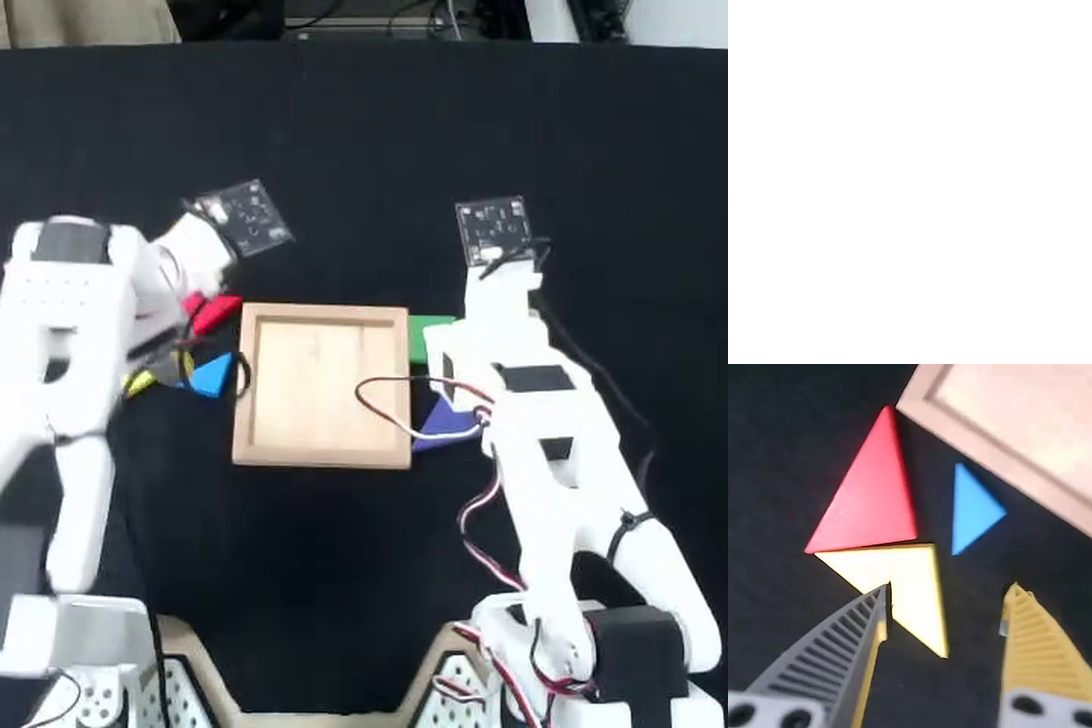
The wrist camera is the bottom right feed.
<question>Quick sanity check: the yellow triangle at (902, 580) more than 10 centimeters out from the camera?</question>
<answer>Yep.</answer>
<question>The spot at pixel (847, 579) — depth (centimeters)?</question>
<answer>Approximately 20.8 centimeters.</answer>
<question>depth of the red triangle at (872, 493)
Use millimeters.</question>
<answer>Approximately 187 millimeters.</answer>
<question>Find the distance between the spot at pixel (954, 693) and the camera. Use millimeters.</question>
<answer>Approximately 218 millimeters.</answer>
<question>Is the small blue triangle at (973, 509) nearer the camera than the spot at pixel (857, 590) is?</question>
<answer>Yep.</answer>
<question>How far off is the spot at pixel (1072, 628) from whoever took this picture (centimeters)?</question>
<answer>Approximately 18.7 centimeters.</answer>
